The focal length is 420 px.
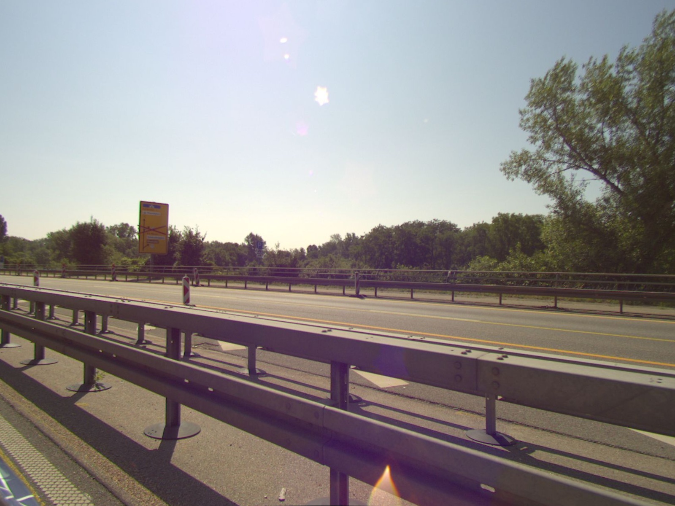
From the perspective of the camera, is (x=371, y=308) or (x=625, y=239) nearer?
(x=371, y=308)

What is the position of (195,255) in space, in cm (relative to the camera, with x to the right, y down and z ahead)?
(-1374, 28, 4016)

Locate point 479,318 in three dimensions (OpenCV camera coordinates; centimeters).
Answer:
(448, 200, 1346)

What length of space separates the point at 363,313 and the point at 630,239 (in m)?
13.8

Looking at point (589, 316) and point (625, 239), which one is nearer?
point (589, 316)

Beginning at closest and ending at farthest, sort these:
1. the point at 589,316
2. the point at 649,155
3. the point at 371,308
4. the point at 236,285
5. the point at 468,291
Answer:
the point at 589,316, the point at 371,308, the point at 468,291, the point at 649,155, the point at 236,285

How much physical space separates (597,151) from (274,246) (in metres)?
22.1

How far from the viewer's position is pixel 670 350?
882 centimetres

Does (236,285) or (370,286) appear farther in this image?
(236,285)

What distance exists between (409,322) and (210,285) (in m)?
19.5

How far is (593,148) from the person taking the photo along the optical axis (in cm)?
2120

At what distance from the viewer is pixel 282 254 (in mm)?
33379

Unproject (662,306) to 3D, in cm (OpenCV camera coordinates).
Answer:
(1222, 195, 1622)

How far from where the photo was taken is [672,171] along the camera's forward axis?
17.6 metres

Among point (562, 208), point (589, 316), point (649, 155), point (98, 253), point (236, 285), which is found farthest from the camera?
point (98, 253)

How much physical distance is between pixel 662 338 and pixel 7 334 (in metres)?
14.6

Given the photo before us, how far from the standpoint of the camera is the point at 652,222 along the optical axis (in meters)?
18.3

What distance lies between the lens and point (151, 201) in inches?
1655

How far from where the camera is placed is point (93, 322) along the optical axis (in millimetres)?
12419

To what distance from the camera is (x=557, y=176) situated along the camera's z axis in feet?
78.3

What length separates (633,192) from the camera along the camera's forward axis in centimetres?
1793

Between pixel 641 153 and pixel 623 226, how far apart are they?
3.34 metres

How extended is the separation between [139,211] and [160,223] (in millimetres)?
2313
